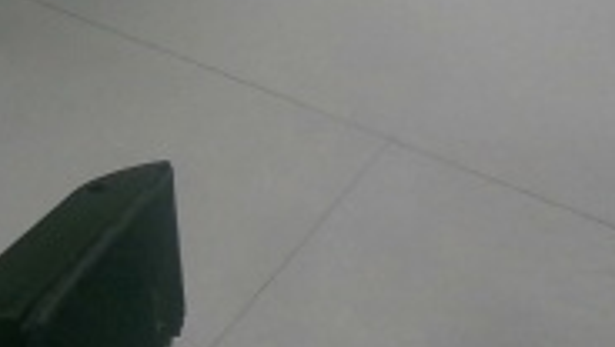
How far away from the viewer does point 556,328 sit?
0.444 ft

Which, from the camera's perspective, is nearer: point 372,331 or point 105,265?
point 105,265

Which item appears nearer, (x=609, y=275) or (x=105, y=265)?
(x=105, y=265)

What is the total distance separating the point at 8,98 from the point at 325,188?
106 millimetres

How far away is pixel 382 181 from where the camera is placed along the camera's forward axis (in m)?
0.169

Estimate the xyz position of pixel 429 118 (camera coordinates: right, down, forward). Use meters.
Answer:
(0.031, -0.014, 0.180)

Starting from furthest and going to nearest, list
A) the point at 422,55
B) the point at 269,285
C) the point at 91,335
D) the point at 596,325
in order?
the point at 422,55
the point at 269,285
the point at 596,325
the point at 91,335

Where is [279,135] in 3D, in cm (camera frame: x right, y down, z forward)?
(-0.7, -1.0, 18.8)

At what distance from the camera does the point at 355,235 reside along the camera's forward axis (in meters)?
0.161

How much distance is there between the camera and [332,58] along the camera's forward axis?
0.668ft

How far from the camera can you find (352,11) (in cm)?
21.6

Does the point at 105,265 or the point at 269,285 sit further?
the point at 269,285

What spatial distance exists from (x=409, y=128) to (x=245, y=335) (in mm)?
65

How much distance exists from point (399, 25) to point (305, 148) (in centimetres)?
5.2

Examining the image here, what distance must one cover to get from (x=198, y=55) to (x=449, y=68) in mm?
74

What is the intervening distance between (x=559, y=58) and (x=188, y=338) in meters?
0.115

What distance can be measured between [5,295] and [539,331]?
9.9 centimetres

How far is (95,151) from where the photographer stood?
0.649 ft

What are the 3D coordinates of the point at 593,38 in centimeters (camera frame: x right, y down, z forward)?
(7.7, -3.6, 18.7)

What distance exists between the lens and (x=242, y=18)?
0.225 metres

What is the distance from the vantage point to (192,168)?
7.34 inches

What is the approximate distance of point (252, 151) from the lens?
18.5 centimetres

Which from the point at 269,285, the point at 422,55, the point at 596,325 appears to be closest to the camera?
the point at 596,325
